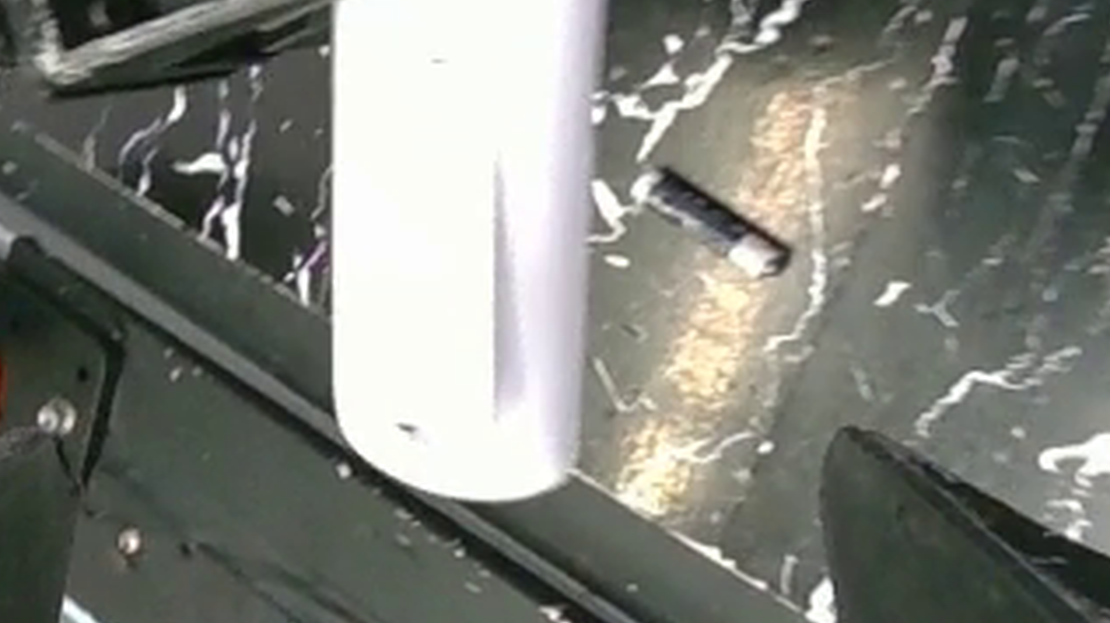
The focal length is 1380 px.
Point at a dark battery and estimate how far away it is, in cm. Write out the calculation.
Location: (677, 201)
Endpoints: (642, 178), (784, 269)
Apparent span = √((784 − 642)² + (269 − 178)²) = 169 px
True span ≈ 4.5 cm
Depth = focal length × true span ÷ apparent span = 1380 × 4.5 ÷ 169 = 36.7 cm
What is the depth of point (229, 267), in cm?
47.5
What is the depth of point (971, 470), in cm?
34.0
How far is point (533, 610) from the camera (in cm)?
41.9
